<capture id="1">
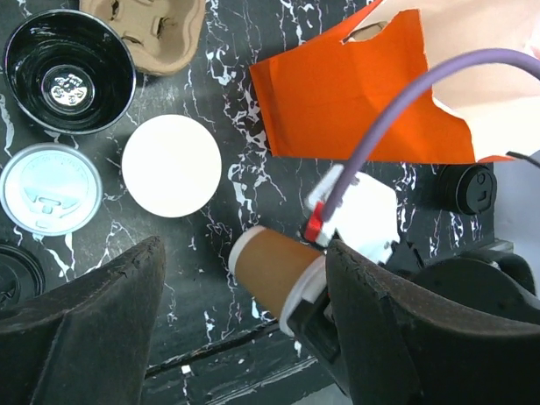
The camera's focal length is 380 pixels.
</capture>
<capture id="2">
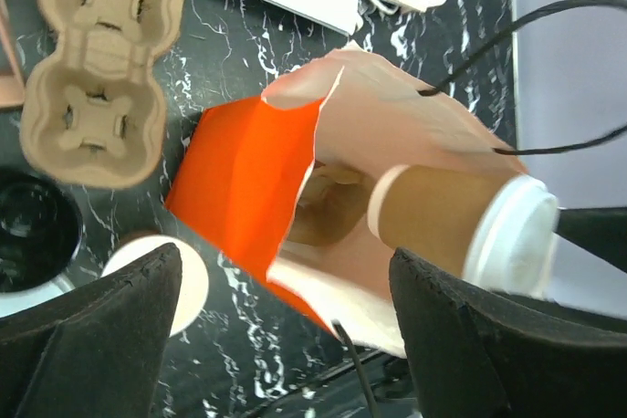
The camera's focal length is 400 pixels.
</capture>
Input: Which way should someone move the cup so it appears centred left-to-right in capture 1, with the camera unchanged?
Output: right
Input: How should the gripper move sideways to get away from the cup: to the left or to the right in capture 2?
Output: left
